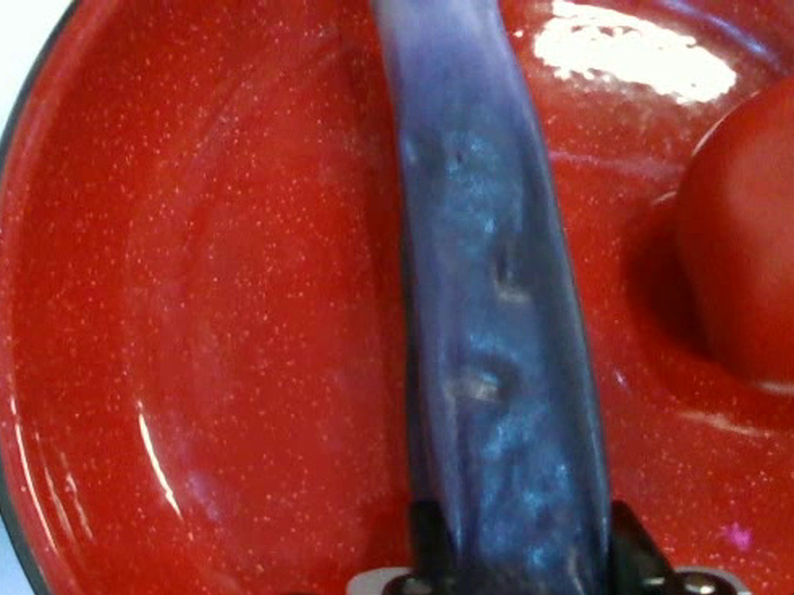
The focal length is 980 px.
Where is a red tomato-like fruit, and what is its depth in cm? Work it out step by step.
Location: (778, 243)
Edges: (766, 91), (766, 380)
Apparent size = 380 - 91 = 289 px
Actual size ≈ 5.9 cm
Depth = focal length · actual size / apparent size = 980 · 5.9 / 289 = 20.0 cm
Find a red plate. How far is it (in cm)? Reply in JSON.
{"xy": [214, 406], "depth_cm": 23.2}
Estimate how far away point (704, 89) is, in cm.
24.8
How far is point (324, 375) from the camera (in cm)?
23.4
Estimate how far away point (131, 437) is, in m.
0.225
